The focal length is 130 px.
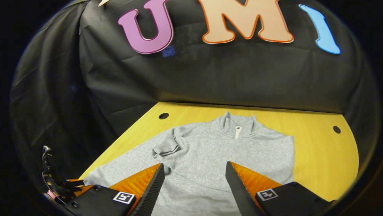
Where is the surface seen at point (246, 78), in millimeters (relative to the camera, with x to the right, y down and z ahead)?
(220, -137, 448)

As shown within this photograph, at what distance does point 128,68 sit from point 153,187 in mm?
659

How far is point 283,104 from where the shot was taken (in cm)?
43.0

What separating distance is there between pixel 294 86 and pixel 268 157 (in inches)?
13.74

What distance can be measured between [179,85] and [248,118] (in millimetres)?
341

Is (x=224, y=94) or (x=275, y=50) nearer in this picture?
(x=275, y=50)

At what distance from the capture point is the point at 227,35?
14.69 inches

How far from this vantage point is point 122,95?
0.644m

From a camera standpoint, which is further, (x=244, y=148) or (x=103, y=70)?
(x=103, y=70)

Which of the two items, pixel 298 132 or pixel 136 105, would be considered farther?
pixel 136 105

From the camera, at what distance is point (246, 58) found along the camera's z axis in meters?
0.405

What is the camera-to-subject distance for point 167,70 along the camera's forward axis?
21.20 inches

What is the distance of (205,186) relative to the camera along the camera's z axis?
24.2 cm

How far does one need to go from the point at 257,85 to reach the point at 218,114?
21.6 cm

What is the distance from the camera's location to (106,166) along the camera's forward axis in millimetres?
321

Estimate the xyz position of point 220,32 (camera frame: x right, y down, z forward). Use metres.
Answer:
(0.105, -0.319, 0.371)

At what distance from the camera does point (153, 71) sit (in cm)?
56.0
